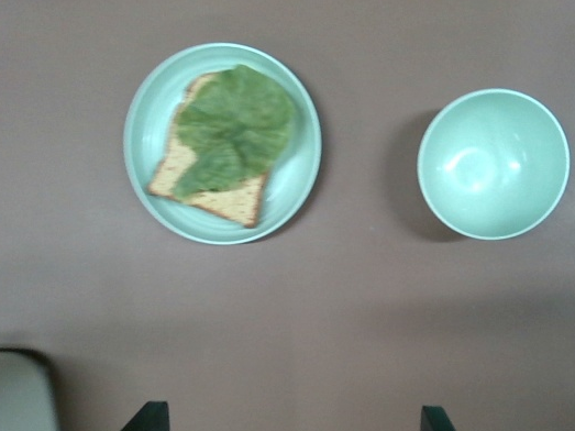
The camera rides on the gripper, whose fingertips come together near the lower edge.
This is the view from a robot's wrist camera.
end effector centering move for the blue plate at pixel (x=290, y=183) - left: 1 inch, then up: 5 inches
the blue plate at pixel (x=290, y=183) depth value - 17 inches
